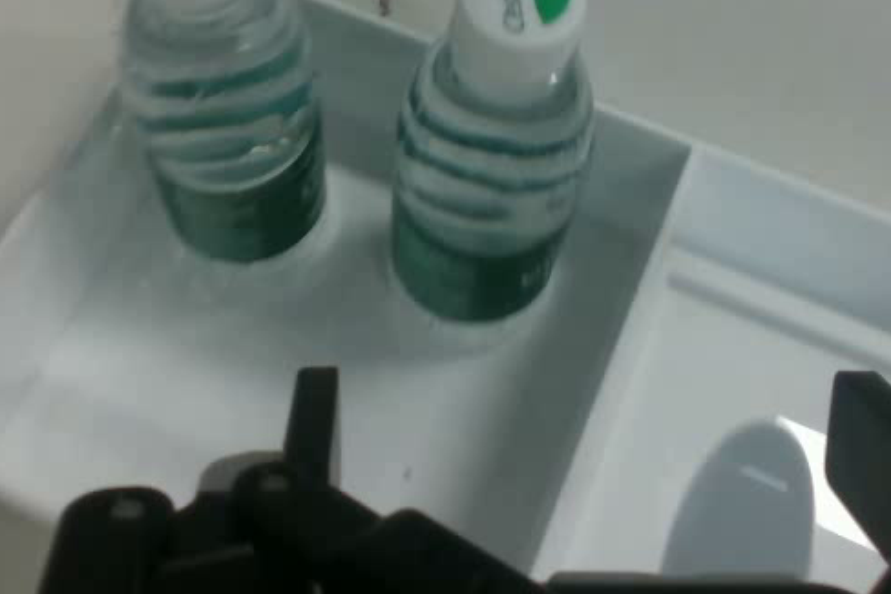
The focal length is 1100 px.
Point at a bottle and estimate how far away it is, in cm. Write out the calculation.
Position in the image: (495, 130)
Opposite edges: (398, 124), (589, 138)
Size in pixels = √((589 − 398)² + (138 − 124)²) = 192 px
Actual size ≈ 5.3 cm
Distance = focal length × actual size ÷ size in pixels = 1100 × 5.3 ÷ 192 = 30.4 cm
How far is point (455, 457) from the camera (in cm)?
39.6
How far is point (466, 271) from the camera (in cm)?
34.6
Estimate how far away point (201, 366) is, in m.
0.41
